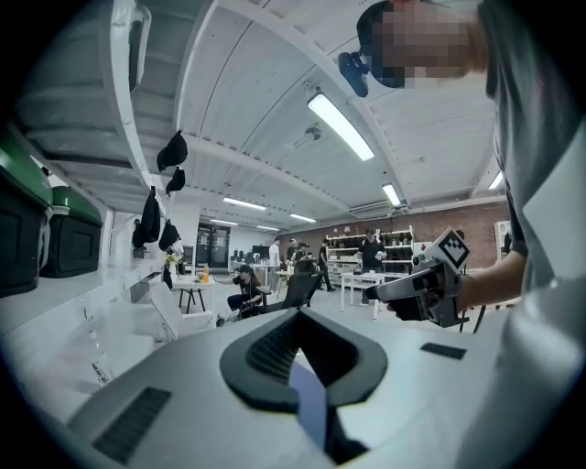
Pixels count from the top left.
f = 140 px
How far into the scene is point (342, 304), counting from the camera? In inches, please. 101.8in
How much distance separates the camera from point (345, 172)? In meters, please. 2.682m
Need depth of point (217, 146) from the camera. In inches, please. 73.9in
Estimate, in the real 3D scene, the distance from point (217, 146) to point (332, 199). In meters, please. 3.159m
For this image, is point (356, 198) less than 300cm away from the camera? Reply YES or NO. NO
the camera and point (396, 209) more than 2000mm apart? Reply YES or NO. YES
